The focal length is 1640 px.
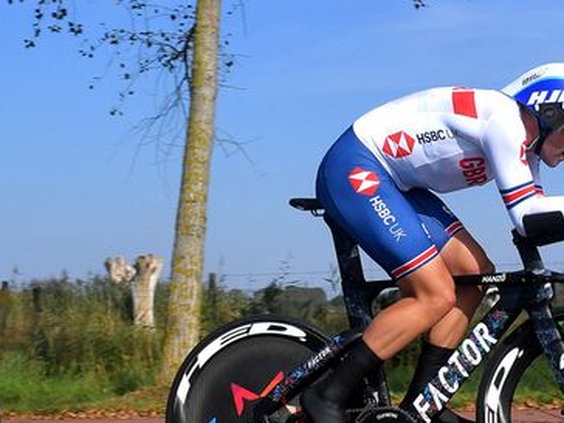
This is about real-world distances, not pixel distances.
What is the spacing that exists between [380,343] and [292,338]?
58 cm

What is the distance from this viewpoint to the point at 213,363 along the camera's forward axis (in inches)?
272

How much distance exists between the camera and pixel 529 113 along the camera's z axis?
607 cm

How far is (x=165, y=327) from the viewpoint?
17.8 meters

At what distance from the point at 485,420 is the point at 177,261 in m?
11.2

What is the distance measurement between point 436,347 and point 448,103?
983 millimetres

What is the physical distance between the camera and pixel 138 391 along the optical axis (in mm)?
17500

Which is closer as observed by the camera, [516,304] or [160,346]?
[516,304]

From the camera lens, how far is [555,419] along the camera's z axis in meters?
6.26

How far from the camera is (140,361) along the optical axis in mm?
18783

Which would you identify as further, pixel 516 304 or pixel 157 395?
pixel 157 395

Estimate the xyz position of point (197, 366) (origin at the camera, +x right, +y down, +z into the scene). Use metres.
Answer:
(-0.34, 0.63, 6.90)

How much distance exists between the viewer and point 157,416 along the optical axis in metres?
15.6

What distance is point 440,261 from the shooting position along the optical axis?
641cm

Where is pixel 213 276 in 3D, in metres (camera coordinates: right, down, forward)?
(-0.81, 0.78, 20.26)

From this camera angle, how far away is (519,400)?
6315 mm

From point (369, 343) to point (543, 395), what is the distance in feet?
2.30

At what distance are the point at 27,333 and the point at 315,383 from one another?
1388 cm

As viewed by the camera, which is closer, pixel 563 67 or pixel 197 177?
pixel 563 67

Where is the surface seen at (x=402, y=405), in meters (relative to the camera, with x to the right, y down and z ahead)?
(0.47, 0.76, 6.47)

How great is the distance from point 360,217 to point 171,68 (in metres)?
13.3
